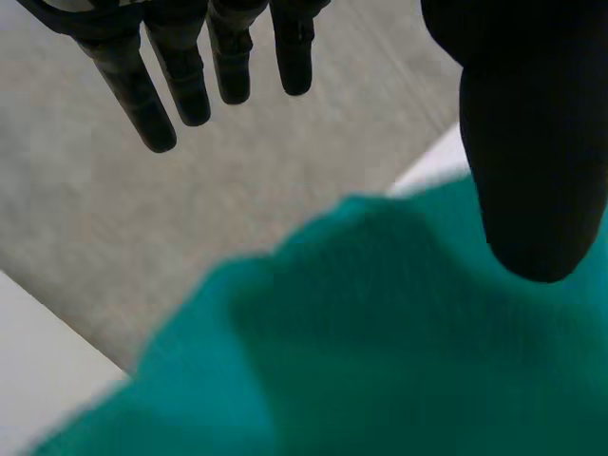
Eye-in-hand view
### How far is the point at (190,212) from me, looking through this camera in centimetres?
Along the camera's viewing axis, the point at (190,212) is 49.0 centimeters out.

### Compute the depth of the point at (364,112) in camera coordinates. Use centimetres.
From where the picture was taken, the point at (364,112) is about 53.7 centimeters away.

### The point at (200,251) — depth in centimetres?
The z-distance from the camera to the point at (200,251) is 50.0 centimeters.

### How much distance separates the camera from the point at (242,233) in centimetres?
Seen from the camera, the point at (242,233) lies at a depth of 51.1 centimeters.

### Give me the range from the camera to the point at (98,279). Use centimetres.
The z-distance from the camera to the point at (98,279) is 47.1 centimeters.

